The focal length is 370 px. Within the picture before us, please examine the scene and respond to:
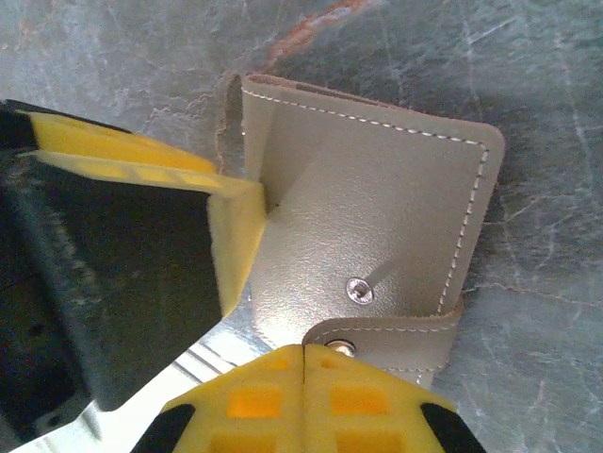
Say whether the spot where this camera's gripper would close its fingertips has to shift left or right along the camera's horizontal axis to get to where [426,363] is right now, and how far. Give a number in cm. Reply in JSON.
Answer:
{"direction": "right", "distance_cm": 3.3}

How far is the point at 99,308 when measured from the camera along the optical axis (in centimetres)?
7.6

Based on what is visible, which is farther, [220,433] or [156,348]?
[156,348]

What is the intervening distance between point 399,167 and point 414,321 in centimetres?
3.9

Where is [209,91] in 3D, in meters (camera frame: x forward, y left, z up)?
(0.140, 0.036, 0.050)

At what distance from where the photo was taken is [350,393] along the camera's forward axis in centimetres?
7.1

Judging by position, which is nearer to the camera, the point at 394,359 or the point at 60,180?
the point at 60,180

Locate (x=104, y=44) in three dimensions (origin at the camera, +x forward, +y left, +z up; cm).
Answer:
(17.0, 9.4, 8.3)

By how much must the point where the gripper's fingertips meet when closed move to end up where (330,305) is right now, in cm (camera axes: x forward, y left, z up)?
(2.5, -0.8, 0.9)

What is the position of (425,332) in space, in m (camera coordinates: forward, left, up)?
(0.095, -0.031, -0.028)

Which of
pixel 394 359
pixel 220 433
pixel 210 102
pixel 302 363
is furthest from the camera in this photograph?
pixel 210 102

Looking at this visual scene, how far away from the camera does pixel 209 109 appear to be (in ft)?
0.472

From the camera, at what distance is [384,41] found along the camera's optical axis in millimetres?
93

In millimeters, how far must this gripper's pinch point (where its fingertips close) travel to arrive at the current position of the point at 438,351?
36

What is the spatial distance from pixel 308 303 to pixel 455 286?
50mm

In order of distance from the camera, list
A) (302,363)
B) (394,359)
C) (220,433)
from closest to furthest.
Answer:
(220,433) < (302,363) < (394,359)

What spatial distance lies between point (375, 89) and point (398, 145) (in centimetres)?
2.4

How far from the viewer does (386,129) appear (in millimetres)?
85

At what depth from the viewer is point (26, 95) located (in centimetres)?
25.0

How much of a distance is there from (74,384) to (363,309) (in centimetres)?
7.8

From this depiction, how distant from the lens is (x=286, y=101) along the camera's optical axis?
9.9 centimetres

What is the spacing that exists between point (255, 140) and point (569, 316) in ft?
0.321

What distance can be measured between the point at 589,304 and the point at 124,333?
0.362 feet

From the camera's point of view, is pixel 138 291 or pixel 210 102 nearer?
pixel 138 291

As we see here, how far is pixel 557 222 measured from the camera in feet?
0.283

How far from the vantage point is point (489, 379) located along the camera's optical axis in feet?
0.381

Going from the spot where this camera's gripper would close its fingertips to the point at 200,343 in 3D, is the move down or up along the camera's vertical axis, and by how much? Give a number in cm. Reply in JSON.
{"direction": "down", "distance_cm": 4.4}
